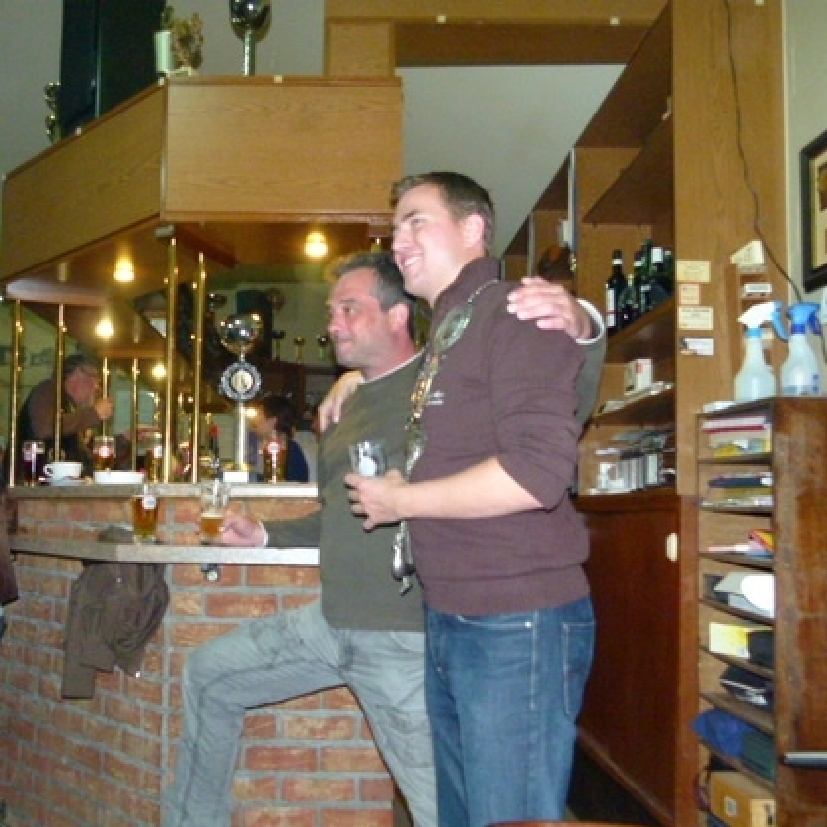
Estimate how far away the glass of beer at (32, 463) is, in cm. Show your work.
Edges: (31, 440), (33, 485)
Physical size ≈ 15.5 cm
Apparent size = √((33 - 31)² + (485 - 440)²) = 45 px
Focal length ≈ 860 px
Distance = focal length × physical size / apparent size = 860 × 15.5 / 45 = 296.2 cm
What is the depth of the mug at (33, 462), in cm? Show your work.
Edges: (31, 440), (33, 484)
Physical size ≈ 15.4 cm
Apparent size = √((33 - 31)² + (484 - 440)²) = 44 px
Distance = focal length × physical size / apparent size = 860 × 15.4 / 44 = 301.0 cm
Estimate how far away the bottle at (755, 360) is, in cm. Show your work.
Edges: (758, 303), (755, 400)
Physical size ≈ 27.7 cm
Apparent size = √((758 - 755)² + (400 - 303)²) = 97 px
Distance = focal length × physical size / apparent size = 860 × 27.7 / 97 = 245.6 cm
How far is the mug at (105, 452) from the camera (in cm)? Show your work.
Edges: (103, 434), (105, 470)
Physical size ≈ 10.7 cm
Apparent size = √((105 - 103)² + (470 - 434)²) = 36 px
Distance = focal length × physical size / apparent size = 860 × 10.7 / 36 = 255.6 cm
